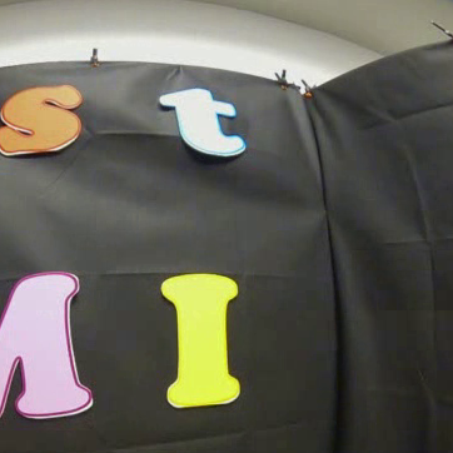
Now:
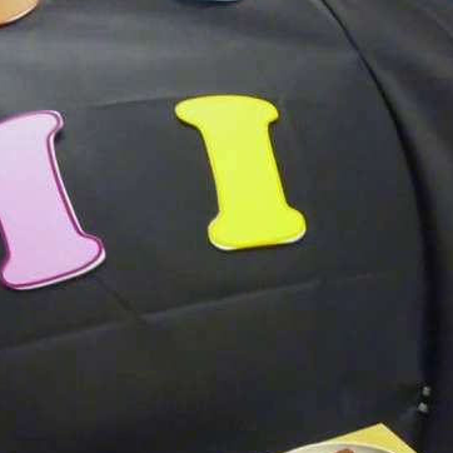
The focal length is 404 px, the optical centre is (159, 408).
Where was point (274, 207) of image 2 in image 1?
[218, 375]
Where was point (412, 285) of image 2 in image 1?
[320, 433]
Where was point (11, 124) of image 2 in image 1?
[41, 279]
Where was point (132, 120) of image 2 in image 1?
[129, 286]
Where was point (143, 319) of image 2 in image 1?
[111, 450]
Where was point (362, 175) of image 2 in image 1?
[294, 347]
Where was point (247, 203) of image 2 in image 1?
[198, 372]
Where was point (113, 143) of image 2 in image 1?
[112, 313]
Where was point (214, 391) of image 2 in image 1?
out of view
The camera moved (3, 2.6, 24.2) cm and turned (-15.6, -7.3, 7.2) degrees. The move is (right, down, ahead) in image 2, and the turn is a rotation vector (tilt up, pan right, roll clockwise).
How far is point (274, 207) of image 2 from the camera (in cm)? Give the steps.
Match in image 1: (218, 375)
Lens distortion: too large to triangulate
Depth: about 52.6 cm
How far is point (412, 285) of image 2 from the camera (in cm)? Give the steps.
Match in image 1: (320, 433)
Lens distortion: too large to triangulate
Depth: about 61.2 cm
